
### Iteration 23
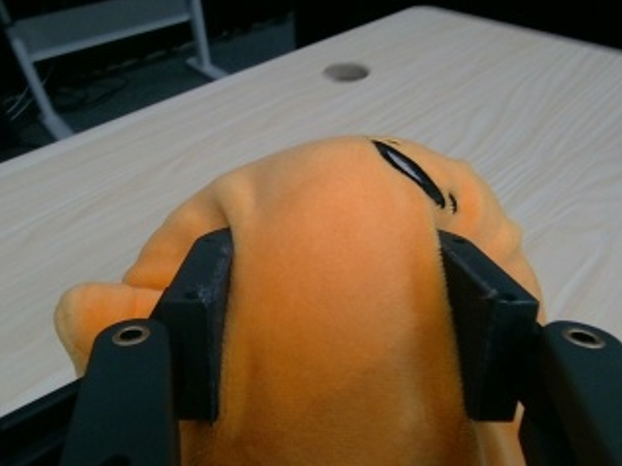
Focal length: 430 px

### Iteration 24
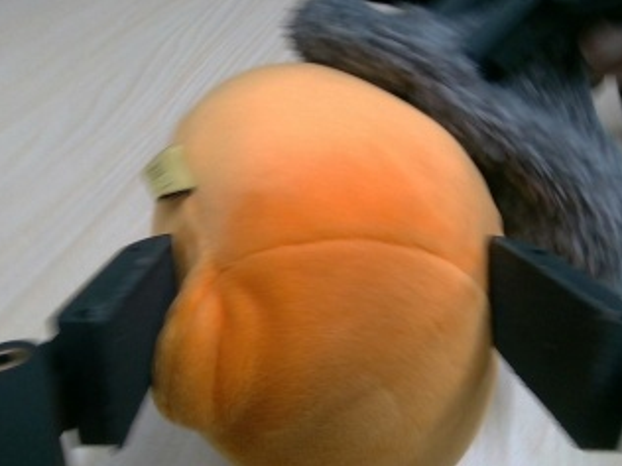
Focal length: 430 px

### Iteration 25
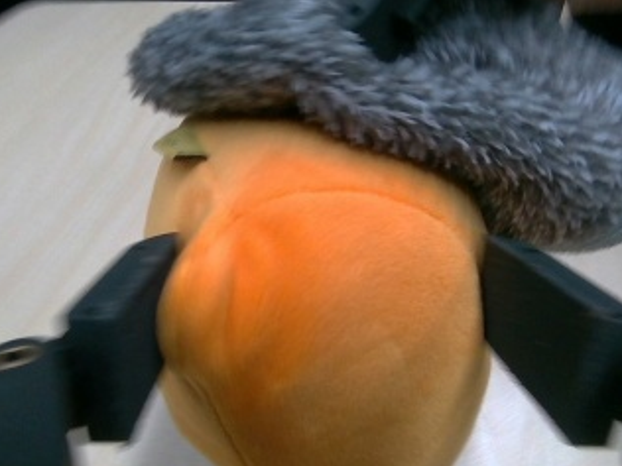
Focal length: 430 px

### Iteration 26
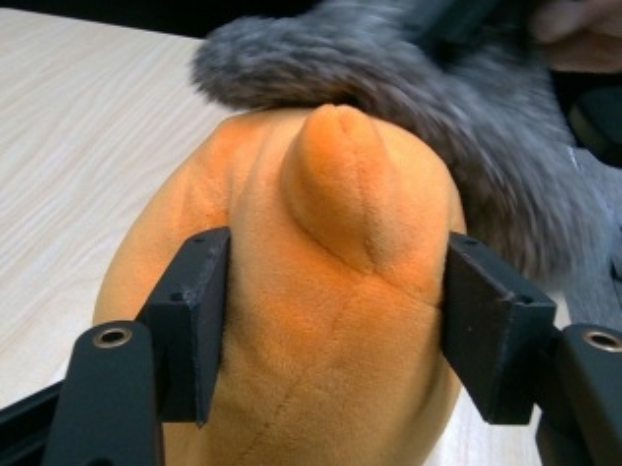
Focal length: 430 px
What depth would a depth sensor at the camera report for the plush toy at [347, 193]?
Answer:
3.2 inches.
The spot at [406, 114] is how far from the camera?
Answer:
4.4 inches.
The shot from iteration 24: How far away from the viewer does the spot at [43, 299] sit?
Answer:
7.5 inches.
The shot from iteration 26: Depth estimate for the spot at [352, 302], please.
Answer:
3.3 inches.
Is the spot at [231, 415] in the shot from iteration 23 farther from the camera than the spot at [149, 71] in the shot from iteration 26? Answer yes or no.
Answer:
No.
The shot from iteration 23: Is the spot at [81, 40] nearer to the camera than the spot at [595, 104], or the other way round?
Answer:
The spot at [595, 104].
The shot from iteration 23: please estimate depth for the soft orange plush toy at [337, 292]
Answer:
3.2 inches.
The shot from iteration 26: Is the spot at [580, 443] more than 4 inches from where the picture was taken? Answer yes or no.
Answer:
No.
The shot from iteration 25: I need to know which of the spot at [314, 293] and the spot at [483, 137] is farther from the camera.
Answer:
The spot at [483, 137].
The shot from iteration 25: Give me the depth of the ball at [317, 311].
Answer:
2.8 inches.
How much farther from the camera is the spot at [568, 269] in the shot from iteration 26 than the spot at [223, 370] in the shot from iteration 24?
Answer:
1.7 inches.
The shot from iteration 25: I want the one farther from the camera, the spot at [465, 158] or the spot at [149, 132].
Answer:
The spot at [149, 132].
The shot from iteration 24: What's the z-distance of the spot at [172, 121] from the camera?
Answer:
11.3 inches.
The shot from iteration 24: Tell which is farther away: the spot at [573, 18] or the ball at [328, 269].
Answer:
The spot at [573, 18].
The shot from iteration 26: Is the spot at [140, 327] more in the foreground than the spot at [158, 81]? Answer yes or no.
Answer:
Yes.
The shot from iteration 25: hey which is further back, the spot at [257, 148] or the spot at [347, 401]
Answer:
The spot at [257, 148].
